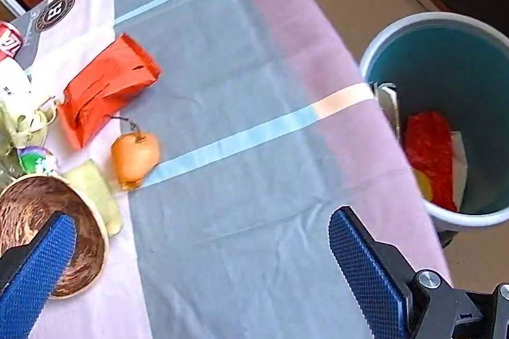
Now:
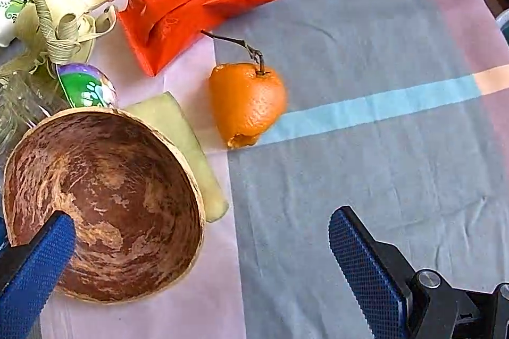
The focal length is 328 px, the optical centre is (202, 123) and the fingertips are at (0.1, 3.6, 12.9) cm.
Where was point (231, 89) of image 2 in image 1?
[121, 152]
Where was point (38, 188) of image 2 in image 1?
[15, 227]
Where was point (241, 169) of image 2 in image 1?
[135, 204]
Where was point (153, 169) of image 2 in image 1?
[81, 209]
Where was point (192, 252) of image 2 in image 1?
[104, 258]
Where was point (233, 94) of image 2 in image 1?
[122, 156]
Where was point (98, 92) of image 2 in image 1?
[43, 164]
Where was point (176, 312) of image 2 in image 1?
[105, 303]
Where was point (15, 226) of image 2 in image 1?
[2, 251]
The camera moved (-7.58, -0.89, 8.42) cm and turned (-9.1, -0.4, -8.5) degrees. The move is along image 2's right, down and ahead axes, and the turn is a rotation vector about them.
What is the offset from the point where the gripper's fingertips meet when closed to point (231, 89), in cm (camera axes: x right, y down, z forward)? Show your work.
Same point in image 1: (121, 152)
Lens distortion: small
Corrected for the turn = (121, 152) rotated by (9.1, 0.4, 8.5) degrees = (124, 88)
Parallax in x = 124 - 231 = -107 px
Pixels from centre = 124 - 202 = -78 px
Depth = (focal length * move right - pixels from centre * move ahead) / parallax = (328 * (-7.58) - (-78) * 8.42) / (-107) = (-2486.24 - (-656.76)) / (-107) = -1829.48 / (-107) = 17.1 cm
Right of the camera = (x - centre x) * depth / focal length = (231 - 202) * 17.1 / 328 = 1.5 cm
Down from the camera = (y - centre y) * depth / focal length = (89 - 123) * 17.1 / 328 = -1.8 cm
From the fingertips = (right, down, depth) - fingertips = (1.5, -1.8, 17.1) - (0.1, 3.6, 12.9) = (1.4, -5.4, 4.2) cm
If I closed now, would that point be between the fingertips? no
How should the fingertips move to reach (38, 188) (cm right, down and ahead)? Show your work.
Same point in image 1: (15, 227)
Lens distortion: too large to triangulate
Depth by eye ~ 15.7 cm
Right of the camera ~ -8.8 cm
Down from the camera ~ 3.5 cm
From the fingertips = (right, down, depth) - fingertips = (-8.8, 3.5, 15.7) - (0.1, 3.6, 12.9) = (-8.9, -0.1, 2.8) cm
If I closed now, would that point be between the fingertips? no
